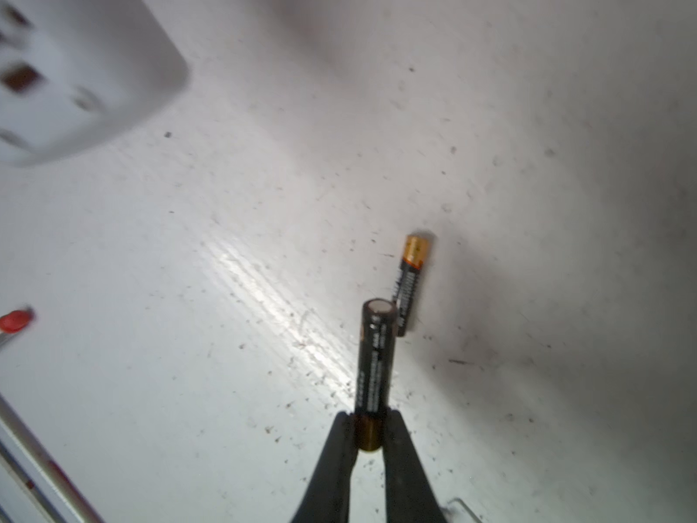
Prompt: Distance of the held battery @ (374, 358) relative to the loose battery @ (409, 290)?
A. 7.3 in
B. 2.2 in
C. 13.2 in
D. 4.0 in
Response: B

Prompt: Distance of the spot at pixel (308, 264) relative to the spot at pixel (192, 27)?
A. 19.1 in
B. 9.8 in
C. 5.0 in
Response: C

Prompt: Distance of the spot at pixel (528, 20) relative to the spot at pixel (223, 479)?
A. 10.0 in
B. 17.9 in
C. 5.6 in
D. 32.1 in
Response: A

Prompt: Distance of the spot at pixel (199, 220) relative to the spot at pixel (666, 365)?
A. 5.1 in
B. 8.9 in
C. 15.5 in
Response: B

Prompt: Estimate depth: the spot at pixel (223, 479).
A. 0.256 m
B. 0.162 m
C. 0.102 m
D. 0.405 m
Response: B

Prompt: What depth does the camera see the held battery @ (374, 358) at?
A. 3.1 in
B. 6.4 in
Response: A

